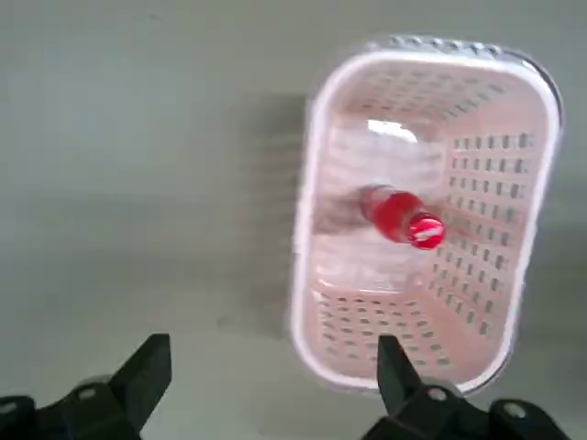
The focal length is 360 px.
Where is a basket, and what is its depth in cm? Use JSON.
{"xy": [304, 267], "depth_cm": 30.4}
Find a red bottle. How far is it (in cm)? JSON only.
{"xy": [401, 215], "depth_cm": 30.4}
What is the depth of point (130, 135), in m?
0.451
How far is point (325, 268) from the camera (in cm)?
47.4
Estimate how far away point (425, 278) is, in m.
0.463
